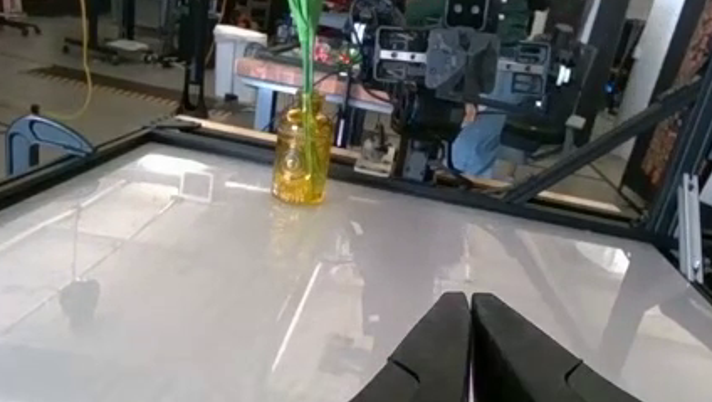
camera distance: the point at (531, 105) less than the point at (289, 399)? No
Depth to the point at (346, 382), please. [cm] 36.3 centimetres
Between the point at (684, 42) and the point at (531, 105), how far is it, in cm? 381.3 centimetres
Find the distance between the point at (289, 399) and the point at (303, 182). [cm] 33.6 centimetres
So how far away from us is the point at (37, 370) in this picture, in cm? 33.8 centimetres
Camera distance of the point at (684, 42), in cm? 359.7 centimetres
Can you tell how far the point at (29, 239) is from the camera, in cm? 48.3 centimetres
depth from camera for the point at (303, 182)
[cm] 64.4 centimetres
